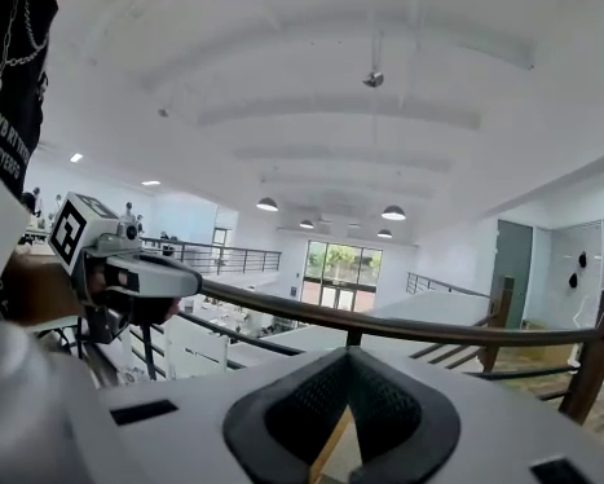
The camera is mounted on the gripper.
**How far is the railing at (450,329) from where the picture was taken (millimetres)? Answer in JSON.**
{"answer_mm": 590}

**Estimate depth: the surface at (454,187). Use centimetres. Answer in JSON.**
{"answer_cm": 329.8}

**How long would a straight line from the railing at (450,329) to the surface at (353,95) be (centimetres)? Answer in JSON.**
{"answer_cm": 356.1}

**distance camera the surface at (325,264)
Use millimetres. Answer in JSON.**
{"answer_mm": 7089}

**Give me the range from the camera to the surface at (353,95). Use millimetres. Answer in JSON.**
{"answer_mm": 2758}

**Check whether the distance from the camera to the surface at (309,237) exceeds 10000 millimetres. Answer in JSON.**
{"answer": false}

